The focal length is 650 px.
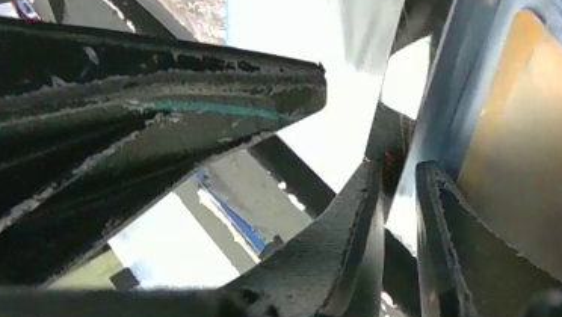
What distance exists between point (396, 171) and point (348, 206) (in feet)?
0.12

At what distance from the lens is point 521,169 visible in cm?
11.0

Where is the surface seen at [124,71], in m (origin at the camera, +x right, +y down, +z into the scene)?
(-0.022, -0.013, 0.100)

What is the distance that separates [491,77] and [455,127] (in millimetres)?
17

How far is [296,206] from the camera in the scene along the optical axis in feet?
0.80

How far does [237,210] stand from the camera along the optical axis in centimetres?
30.9

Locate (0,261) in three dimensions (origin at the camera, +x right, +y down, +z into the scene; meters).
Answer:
(-0.047, 0.017, 0.124)

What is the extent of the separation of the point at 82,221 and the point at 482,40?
0.08 meters

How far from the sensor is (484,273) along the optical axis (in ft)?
0.27

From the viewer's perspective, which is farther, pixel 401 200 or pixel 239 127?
pixel 401 200

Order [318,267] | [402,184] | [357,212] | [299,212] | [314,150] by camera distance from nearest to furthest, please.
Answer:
[318,267], [357,212], [402,184], [314,150], [299,212]

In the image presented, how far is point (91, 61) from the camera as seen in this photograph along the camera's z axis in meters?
0.10

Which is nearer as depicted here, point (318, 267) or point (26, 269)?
point (318, 267)

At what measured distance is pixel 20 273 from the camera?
126 mm

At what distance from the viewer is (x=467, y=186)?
125mm

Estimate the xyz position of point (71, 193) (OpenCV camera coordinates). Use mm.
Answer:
(-36, 6, 126)

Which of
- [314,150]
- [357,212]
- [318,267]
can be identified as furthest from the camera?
[314,150]

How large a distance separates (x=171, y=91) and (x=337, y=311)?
5.2 centimetres

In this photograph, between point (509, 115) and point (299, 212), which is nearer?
point (509, 115)

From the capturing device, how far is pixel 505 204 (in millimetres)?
117

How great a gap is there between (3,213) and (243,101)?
4.1cm

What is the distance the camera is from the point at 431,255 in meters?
0.09
